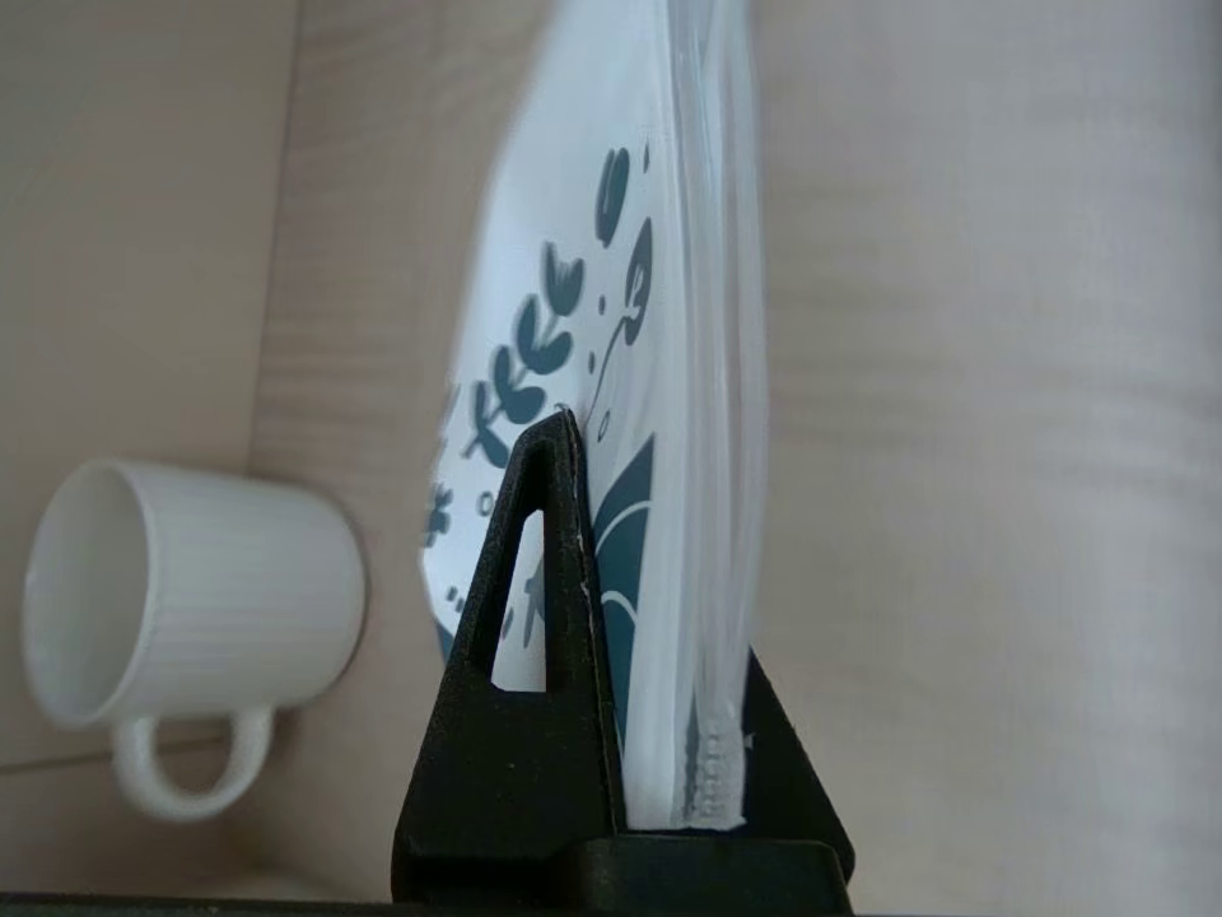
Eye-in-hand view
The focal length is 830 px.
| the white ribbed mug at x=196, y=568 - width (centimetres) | 11.8 |
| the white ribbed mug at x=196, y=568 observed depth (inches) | 10.8 |
